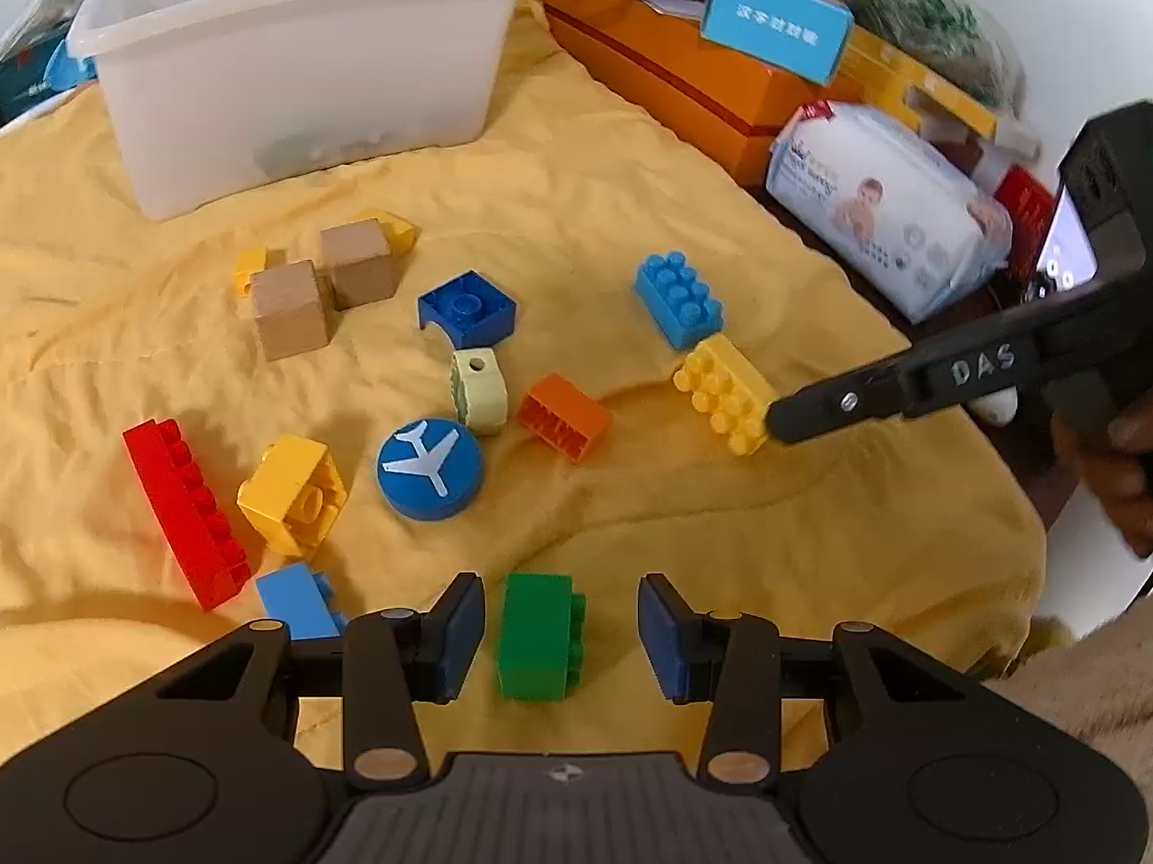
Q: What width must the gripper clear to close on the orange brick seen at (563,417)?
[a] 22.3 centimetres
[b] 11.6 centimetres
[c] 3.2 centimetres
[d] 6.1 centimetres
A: [c]
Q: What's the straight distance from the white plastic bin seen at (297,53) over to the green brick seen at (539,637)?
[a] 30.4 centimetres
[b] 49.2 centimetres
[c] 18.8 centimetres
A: [a]
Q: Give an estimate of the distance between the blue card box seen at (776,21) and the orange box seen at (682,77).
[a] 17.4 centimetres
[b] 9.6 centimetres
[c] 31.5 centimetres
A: [b]
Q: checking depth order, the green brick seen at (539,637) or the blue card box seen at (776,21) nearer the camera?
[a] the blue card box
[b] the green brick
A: [b]
